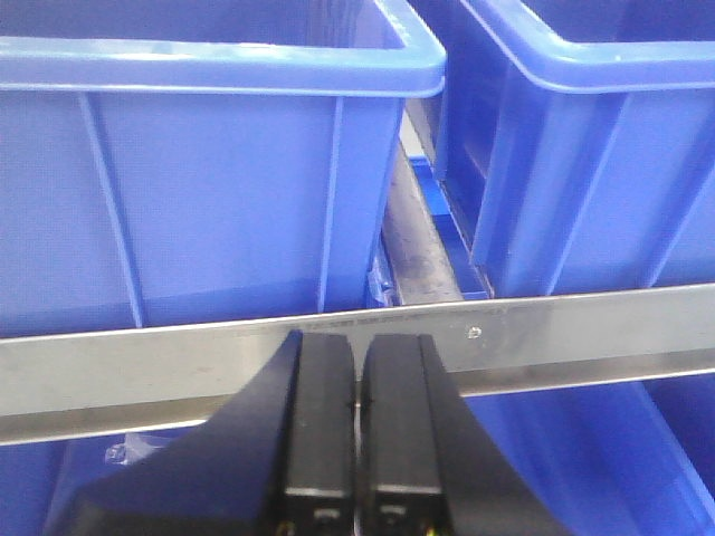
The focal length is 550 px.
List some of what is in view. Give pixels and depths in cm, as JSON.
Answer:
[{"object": "steel rail", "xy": [169, 357], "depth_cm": 31.2}]

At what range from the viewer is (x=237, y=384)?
0.334m

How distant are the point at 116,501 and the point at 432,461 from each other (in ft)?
0.135

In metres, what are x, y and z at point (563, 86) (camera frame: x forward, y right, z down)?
(0.246, 0.097, -0.070)

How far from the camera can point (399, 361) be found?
0.349 feet

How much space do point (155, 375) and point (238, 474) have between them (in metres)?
0.271

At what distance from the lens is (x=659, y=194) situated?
0.304 metres

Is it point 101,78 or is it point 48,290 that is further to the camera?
point 48,290

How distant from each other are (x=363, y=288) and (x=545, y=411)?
711 mm

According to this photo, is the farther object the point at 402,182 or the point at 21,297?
the point at 402,182

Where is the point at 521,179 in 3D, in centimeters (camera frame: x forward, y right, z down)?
(29.9, 9.5, -3.5)

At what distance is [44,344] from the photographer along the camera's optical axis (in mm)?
293

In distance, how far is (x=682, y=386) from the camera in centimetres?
84.4

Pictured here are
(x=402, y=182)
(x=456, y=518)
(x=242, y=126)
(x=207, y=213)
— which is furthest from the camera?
(x=402, y=182)

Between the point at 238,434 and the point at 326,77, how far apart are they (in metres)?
0.173

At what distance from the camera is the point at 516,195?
1.009ft

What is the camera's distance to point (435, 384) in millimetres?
100

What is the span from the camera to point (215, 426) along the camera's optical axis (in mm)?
83
